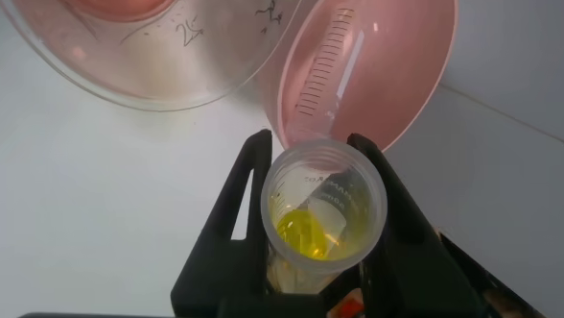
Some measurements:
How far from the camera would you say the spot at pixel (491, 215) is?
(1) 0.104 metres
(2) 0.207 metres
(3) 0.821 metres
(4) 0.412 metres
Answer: 4
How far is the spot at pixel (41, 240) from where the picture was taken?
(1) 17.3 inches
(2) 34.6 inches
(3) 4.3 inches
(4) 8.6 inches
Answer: 4
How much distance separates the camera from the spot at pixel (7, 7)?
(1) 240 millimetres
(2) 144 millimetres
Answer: 2
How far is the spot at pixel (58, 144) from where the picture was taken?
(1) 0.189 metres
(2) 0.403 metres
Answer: 1
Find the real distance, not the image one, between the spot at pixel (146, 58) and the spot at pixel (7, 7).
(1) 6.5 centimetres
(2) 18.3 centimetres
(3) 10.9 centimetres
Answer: 1
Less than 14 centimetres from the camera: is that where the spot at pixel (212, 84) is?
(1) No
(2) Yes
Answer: 1
